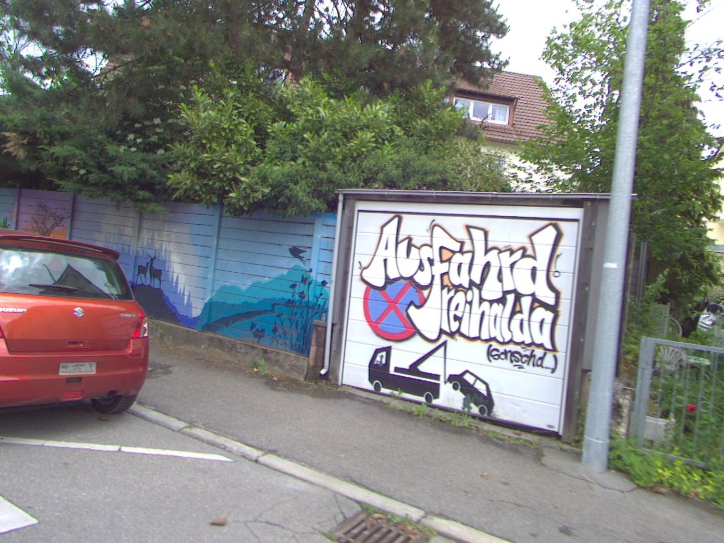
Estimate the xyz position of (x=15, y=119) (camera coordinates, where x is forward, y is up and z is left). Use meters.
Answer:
(7.35, 2.05, 4.86)

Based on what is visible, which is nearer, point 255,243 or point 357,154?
point 357,154

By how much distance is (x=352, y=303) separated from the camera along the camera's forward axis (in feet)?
21.1

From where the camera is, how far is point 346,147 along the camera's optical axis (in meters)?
6.91

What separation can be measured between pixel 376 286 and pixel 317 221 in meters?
1.14

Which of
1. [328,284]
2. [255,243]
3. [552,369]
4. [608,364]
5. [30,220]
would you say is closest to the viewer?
[608,364]

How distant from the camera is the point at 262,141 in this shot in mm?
7344

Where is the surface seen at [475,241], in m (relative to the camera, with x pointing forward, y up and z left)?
(5.71, 0.32, -1.26)

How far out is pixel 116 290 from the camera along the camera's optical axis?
4.71 meters

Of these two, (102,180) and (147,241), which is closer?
(102,180)

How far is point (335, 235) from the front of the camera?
21.5ft

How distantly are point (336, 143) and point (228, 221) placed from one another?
79.7 inches

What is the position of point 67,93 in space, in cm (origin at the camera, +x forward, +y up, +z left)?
(843, 276, 475)

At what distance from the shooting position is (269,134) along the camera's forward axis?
7366 millimetres

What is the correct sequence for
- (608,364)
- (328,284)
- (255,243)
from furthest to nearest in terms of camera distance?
(255,243)
(328,284)
(608,364)

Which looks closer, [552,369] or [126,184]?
[552,369]

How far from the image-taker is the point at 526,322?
17.8 feet

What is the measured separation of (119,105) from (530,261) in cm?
568

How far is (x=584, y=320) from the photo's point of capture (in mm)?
5122

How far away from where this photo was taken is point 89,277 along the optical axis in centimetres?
451

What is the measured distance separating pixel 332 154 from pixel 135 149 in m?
3.33

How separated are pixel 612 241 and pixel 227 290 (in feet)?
16.7

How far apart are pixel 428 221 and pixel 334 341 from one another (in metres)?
1.85
